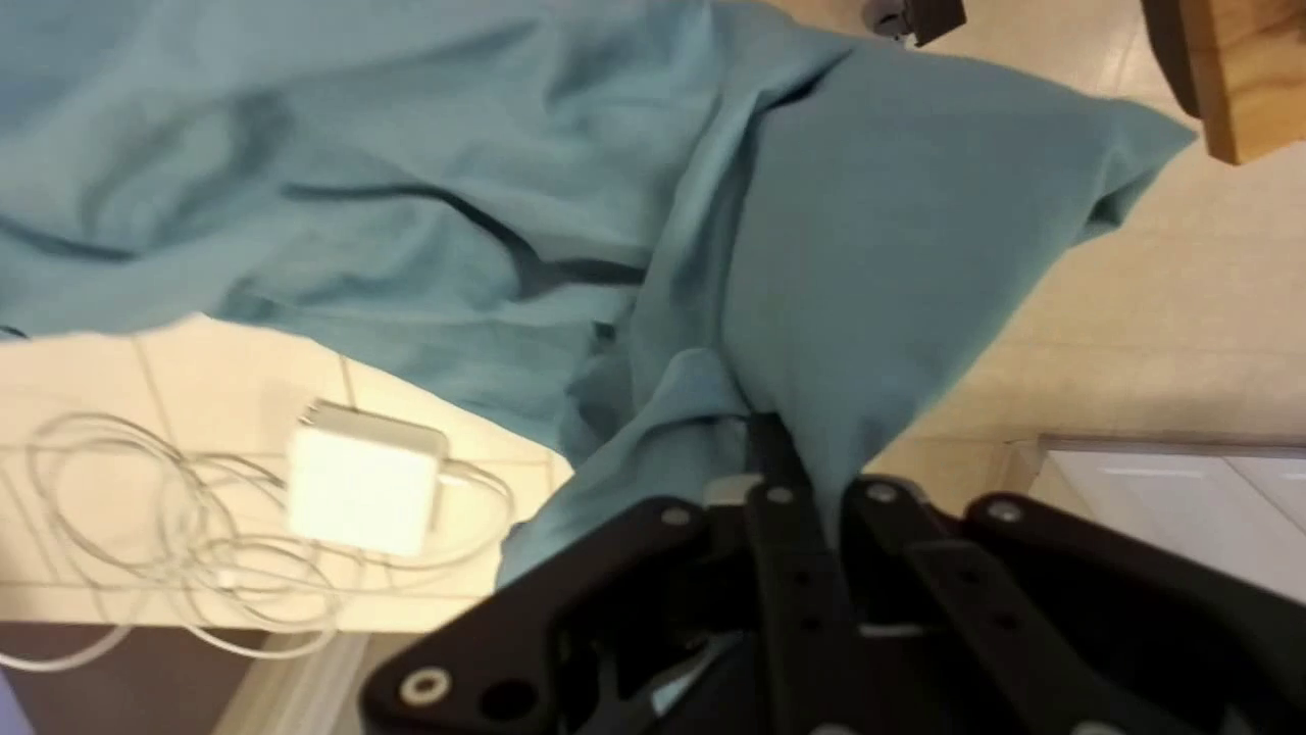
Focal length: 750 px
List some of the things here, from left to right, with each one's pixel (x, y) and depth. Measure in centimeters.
white cable: [289, 583]; 50.0 cm
white power adapter: [356, 479]; 42.5 cm
white cabinet: [1245, 518]; 135.4 cm

